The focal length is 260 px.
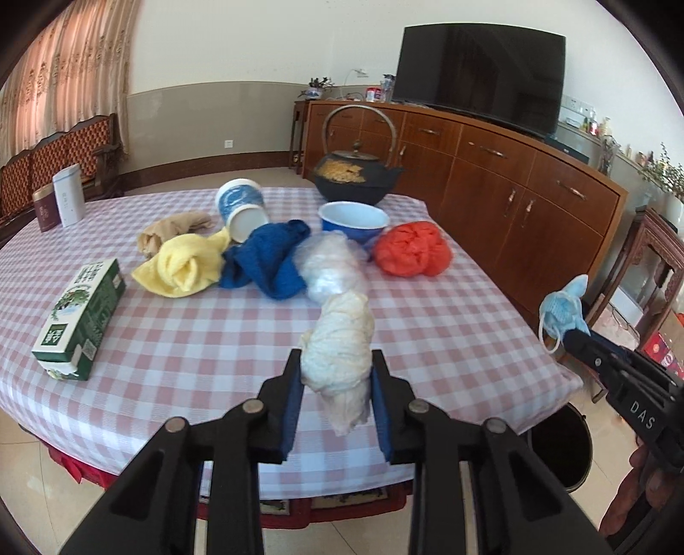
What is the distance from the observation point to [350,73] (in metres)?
1.858

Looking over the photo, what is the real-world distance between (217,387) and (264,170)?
2.748m

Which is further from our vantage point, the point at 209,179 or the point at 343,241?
the point at 209,179

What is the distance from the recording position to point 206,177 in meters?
2.157

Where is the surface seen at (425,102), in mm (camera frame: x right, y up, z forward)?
(578, 1199, 1268)

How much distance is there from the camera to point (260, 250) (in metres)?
0.244

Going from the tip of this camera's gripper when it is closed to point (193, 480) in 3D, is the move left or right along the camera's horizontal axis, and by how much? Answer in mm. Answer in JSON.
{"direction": "left", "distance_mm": 40}

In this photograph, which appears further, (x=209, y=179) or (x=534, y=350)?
(x=209, y=179)

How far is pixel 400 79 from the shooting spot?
1.345 metres

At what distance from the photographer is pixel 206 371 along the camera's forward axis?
168 millimetres

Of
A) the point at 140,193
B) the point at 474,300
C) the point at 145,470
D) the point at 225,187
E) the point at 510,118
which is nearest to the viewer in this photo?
the point at 145,470

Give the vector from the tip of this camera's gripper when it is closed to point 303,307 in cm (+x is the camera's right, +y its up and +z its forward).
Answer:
(-2.8, 2.0, 10.7)

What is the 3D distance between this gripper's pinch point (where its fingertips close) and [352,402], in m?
0.038

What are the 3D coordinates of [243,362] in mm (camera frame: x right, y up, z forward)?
(-68, -53, 180)

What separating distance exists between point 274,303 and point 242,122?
104.63 inches

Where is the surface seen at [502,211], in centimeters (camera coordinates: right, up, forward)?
(70.6, 33.5, 89.7)

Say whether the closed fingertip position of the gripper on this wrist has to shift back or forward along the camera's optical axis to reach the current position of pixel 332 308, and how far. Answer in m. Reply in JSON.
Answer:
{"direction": "back", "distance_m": 0.023}

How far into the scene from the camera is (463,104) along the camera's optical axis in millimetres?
1067

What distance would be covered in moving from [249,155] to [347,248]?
2.676m

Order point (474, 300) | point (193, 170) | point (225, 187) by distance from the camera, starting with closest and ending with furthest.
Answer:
1. point (474, 300)
2. point (225, 187)
3. point (193, 170)

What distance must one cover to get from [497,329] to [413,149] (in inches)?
49.87

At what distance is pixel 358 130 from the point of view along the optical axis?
1.503 metres

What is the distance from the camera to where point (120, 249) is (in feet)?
0.926

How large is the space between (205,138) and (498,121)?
244.4 centimetres

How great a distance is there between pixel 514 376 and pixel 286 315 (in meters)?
0.218

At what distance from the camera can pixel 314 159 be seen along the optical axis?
2050 millimetres

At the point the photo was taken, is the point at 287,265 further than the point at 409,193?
No
